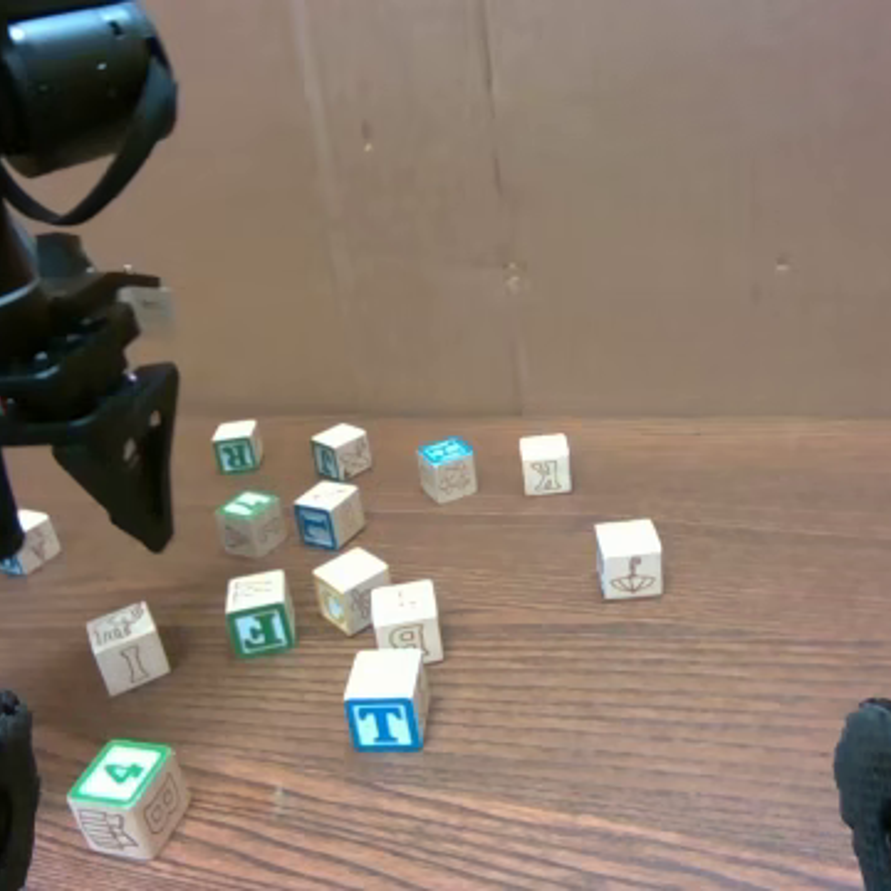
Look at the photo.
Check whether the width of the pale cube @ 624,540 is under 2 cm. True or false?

false

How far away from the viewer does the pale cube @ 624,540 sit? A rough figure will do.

41 cm

